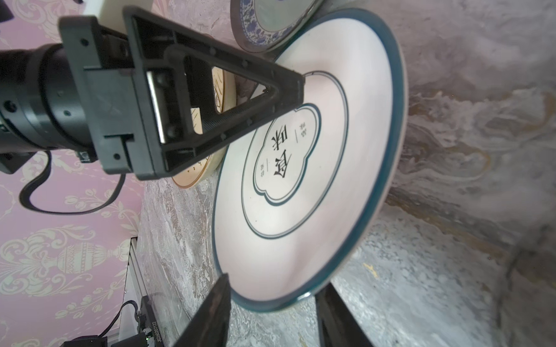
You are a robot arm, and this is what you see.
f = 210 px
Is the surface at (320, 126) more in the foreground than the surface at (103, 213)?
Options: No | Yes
Yes
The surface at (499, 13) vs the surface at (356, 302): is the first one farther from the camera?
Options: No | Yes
No
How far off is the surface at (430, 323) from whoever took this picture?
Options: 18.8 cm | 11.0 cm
11.0 cm
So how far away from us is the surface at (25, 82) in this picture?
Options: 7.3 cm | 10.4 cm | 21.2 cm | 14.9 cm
10.4 cm
